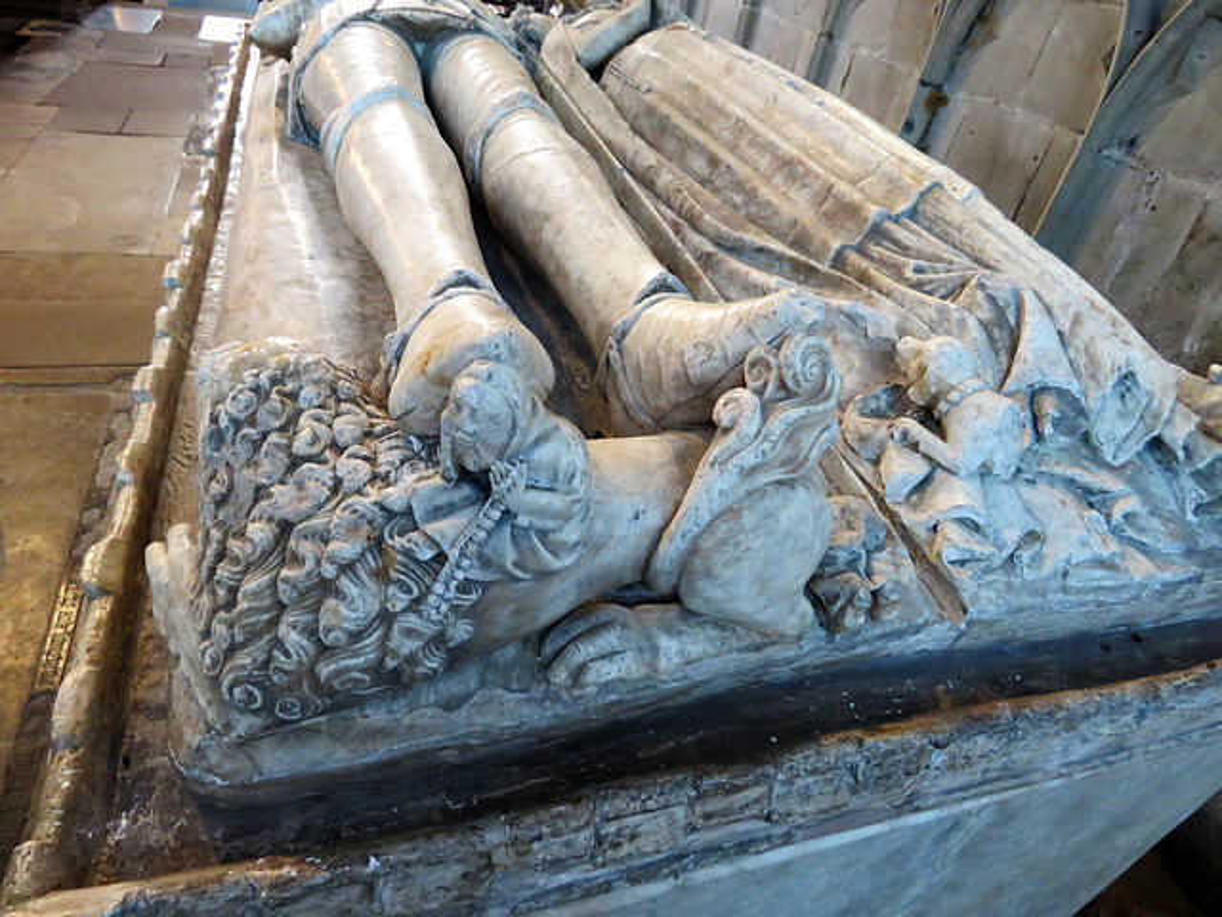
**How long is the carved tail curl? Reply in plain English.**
Around 10.2 inches long.

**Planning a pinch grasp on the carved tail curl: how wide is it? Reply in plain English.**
4.0 inches wide.

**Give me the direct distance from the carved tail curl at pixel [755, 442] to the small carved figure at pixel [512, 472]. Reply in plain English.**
Around 8.7 inches, point to point.

